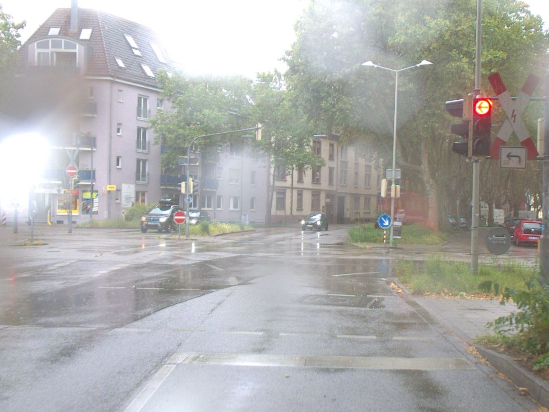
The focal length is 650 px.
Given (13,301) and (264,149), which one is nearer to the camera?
(13,301)

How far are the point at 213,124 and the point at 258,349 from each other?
156ft

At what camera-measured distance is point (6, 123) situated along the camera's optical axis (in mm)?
43197

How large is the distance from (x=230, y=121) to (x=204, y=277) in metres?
28.4

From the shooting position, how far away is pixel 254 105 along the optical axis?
60.5m

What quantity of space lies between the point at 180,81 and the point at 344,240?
2745 cm

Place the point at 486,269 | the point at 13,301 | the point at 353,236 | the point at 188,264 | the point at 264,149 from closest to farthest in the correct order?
1. the point at 13,301
2. the point at 486,269
3. the point at 188,264
4. the point at 353,236
5. the point at 264,149

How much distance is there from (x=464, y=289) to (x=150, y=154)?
168ft

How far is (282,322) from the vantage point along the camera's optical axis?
28.8ft

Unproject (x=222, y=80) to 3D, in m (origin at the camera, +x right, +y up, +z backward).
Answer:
(-4.59, 10.51, -57.89)

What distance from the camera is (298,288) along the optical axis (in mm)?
12122

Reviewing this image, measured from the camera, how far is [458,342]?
7603 mm

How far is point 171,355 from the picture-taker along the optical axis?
6753mm

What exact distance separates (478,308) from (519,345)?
3.58m

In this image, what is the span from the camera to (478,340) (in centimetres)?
749

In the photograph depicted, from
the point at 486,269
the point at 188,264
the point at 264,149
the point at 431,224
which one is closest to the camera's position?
the point at 486,269

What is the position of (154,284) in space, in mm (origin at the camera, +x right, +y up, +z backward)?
(-5944, -3711, -32533)

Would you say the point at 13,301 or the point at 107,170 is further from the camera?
the point at 107,170

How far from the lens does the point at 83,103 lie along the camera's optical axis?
56.1 meters

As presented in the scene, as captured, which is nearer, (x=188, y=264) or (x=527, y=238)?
(x=188, y=264)

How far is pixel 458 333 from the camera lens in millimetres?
8184

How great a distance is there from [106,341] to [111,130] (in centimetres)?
5134

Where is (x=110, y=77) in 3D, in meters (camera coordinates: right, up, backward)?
(-13.89, 10.40, -56.32)
